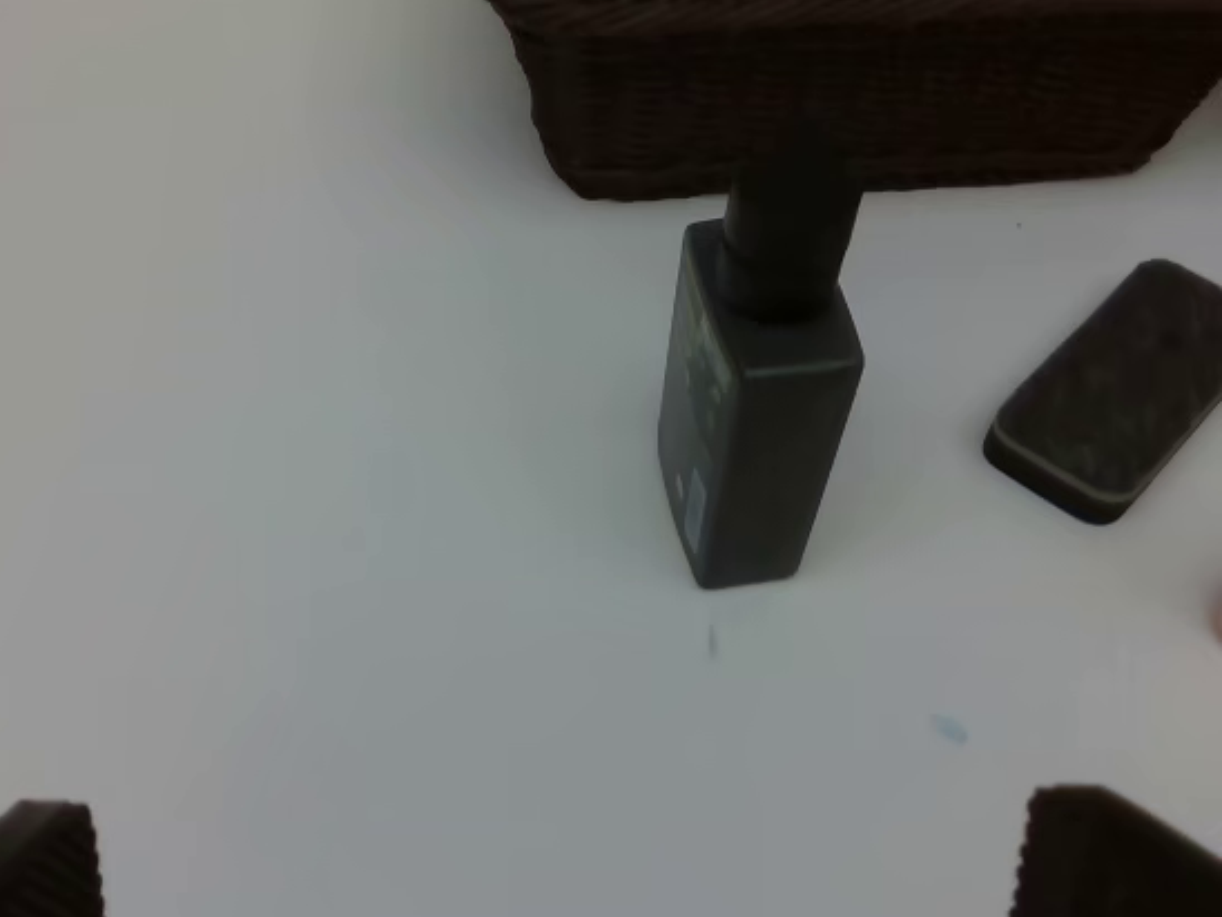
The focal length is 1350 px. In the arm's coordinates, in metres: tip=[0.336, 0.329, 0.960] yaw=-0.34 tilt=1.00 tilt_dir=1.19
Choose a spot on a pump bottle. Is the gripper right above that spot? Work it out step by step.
Pump bottle: pixel (759, 422)
Spot straight below the gripper: below the image
Error right in the image: about 0.069 m
Error up in the image: about 0.170 m
Image right, in the arm's axes = (cos(yaw), sin(yaw)) = (cos(-0.34), sin(-0.34)) = (0.943, -0.333)
Image up, in the arm's axes = (-sin(yaw), cos(yaw)) = (0.333, 0.943)
Move = error right * image right + error up * image up = 0.069 * (0.943, -0.333) + 0.170 * (0.333, 0.943) = (0.122, 0.137) m
Target = tip + move = (0.336, 0.329) + (0.122, 0.137) = (0.458, 0.466) m
Distance to move = sqrt(0.122^2 + 0.137^2) = 0.183 m
Lined up (within 0.02 m)? 0.183 >= 0.02, so no
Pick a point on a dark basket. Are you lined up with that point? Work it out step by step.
Dark basket: pixel (844, 79)
Spot straight below the gripper: below the image
Error right in the image: about 0.121 m
Error up in the image: about 0.337 m
Image right, in the arm's axes = (cos(yaw), sin(yaw)) = (cos(-0.34), sin(-0.34)) = (0.943, -0.333)
Image up, in the arm's axes = (-sin(yaw), cos(yaw)) = (0.333, 0.943)
Move = error right * image right + error up * image up = 0.121 * (0.943, -0.333) + 0.337 * (0.333, 0.943) = (0.226, 0.277) m
Target = tip + move = (0.336, 0.329) + (0.226, 0.277) = (0.562, 0.606) m
Distance to move = sqrt(0.226^2 + 0.277^2) = 0.357 m
Lined up (within 0.02 m)? 0.357 >= 0.02, so no
